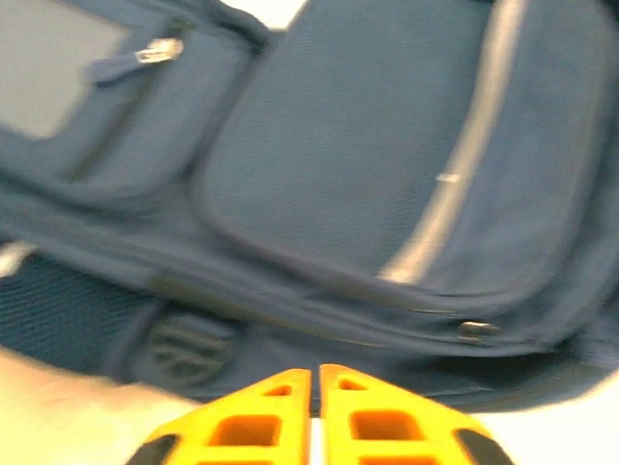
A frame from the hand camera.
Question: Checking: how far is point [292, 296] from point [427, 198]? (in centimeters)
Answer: Approximately 7.5 cm.

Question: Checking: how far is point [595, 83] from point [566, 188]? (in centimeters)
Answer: Approximately 6.6 cm.

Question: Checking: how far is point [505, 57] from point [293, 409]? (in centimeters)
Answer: Approximately 20.8 cm.

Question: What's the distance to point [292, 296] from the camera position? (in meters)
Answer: Approximately 0.164 m.

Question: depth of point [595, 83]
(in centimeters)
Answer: Approximately 20.1 cm.

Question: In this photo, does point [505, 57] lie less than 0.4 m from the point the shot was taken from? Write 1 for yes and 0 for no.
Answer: 1

